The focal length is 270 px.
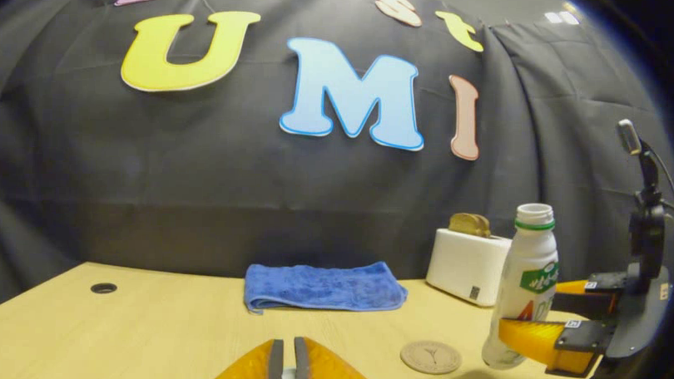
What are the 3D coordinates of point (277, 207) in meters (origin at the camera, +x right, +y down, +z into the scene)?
(-0.132, 0.045, 0.576)

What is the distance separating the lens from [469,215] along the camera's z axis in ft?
2.008

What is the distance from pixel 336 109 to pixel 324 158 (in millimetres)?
150

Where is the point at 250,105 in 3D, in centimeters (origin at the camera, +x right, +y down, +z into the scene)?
(-19.4, -23.3, 57.3)

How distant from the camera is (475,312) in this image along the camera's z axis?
46.4 cm

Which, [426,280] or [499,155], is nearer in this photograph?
[426,280]

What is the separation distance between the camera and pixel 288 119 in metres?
0.597

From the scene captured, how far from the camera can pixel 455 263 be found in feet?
1.958

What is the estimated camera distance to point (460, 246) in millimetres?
595

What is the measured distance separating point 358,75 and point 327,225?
0.471 metres

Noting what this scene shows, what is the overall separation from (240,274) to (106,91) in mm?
637

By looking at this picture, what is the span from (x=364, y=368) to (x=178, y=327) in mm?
281

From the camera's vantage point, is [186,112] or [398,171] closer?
[186,112]

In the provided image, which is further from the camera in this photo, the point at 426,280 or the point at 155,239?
the point at 426,280

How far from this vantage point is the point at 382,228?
2.176 ft

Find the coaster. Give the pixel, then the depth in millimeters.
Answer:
(430,356), 287 millimeters

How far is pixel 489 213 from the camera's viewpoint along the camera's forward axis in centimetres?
81.0

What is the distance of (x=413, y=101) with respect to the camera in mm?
728
